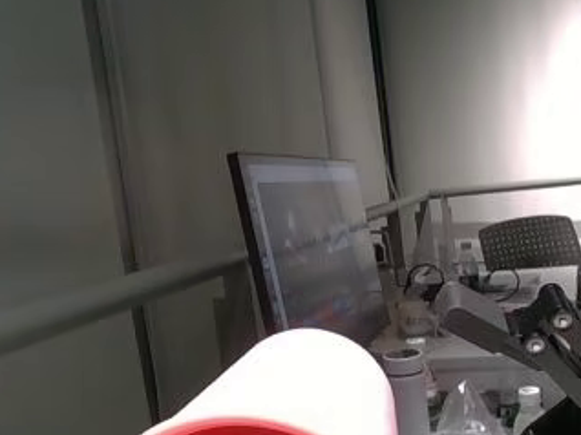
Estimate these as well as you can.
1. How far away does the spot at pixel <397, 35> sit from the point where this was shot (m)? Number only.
3.250
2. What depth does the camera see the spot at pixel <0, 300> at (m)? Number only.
1.065
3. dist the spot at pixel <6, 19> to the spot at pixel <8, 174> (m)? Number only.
0.237
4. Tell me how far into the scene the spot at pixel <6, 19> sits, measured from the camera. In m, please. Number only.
1.133
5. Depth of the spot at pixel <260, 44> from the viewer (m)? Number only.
2.067
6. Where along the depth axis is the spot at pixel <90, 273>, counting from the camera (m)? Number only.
1.254
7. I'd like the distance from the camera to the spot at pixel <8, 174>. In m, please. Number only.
1.103
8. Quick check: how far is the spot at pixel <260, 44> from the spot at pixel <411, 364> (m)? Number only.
1.234
